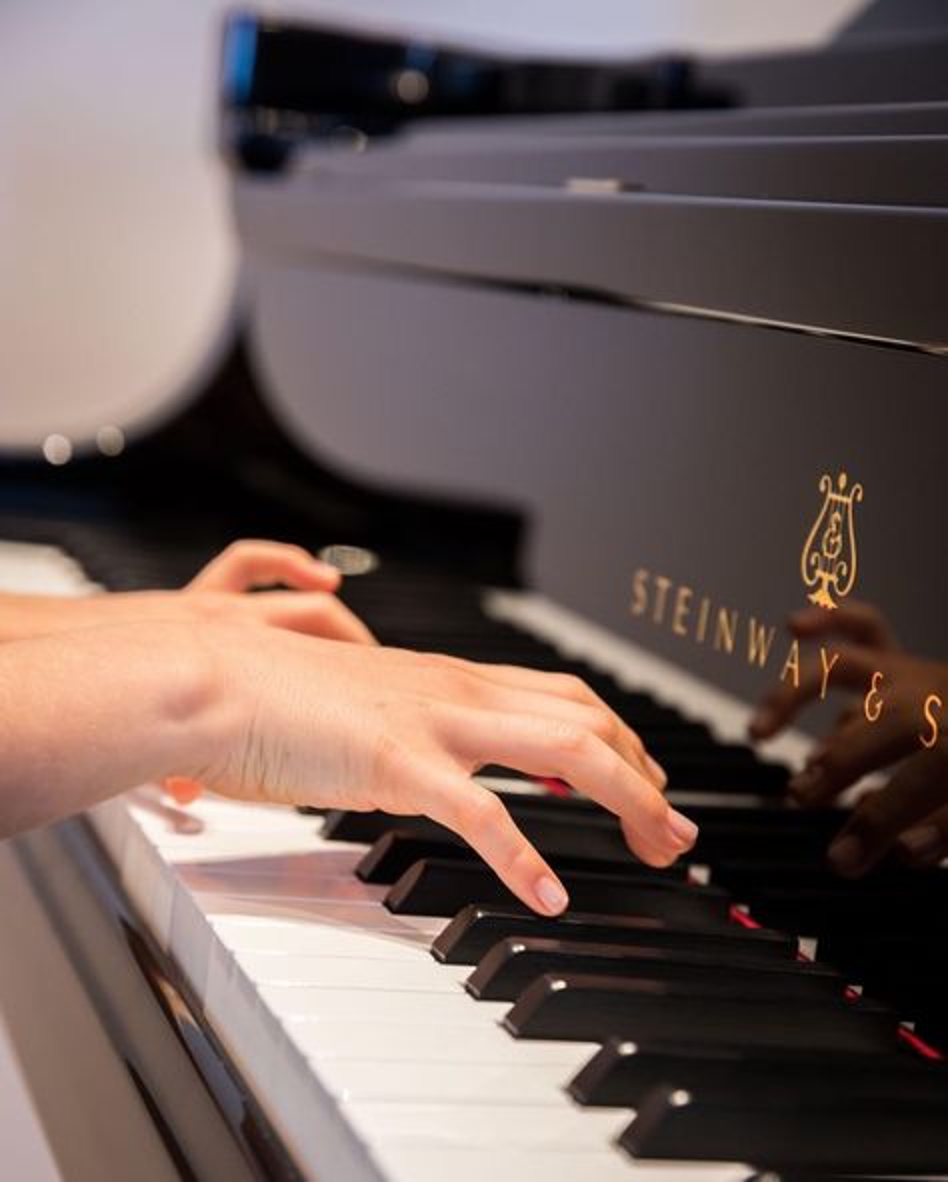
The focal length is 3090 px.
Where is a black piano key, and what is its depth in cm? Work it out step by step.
Position in the image: (693, 1015)
Endpoints: (513, 1007), (893, 1027)
Span in the image = √((893 − 513)² + (1027 − 1007)²) = 381 px
True span ≈ 8.3 cm
Depth = focal length × true span / span in the image = 3090 × 8.3 / 381 = 67.3 cm
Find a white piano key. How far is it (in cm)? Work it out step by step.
Position in the image: (429, 1045)
Endpoints: (285, 1029), (593, 1053)
Span in the image = √((593 − 285)² + (1053 − 1029)²) = 309 px
True span ≈ 6.5 cm
Depth = focal length × true span / span in the image = 3090 × 6.5 / 309 = 65.0 cm
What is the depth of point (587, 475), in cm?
96.9
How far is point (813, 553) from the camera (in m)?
0.774
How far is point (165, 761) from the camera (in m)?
0.747
